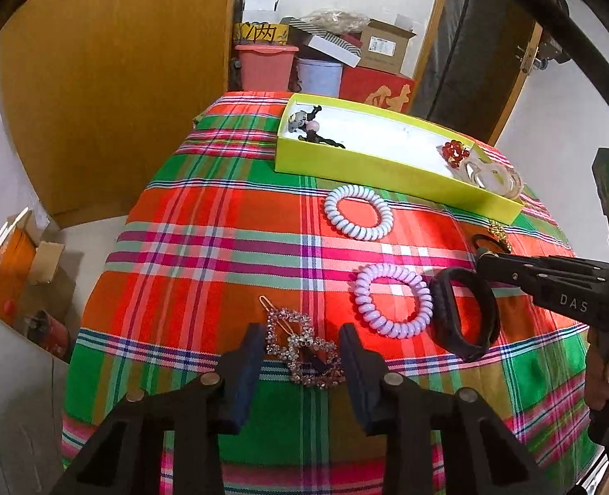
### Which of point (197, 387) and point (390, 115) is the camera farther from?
Point (390, 115)

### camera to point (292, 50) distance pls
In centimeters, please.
71.5 centimeters

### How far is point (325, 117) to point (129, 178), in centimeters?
72.5 centimeters

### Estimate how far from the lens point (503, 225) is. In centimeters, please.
23.4 centimeters

